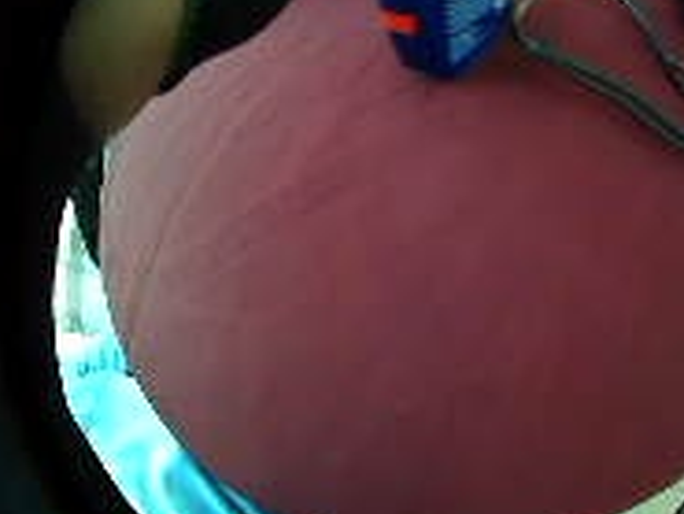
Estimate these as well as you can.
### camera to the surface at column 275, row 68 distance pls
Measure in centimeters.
16.0 cm

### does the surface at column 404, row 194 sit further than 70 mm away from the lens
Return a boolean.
true

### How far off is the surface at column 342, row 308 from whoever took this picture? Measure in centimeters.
11.9 cm

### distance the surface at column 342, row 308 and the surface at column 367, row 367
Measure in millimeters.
26 mm

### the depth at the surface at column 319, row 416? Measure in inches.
4.7 in

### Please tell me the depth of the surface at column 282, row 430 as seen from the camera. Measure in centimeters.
12.6 cm

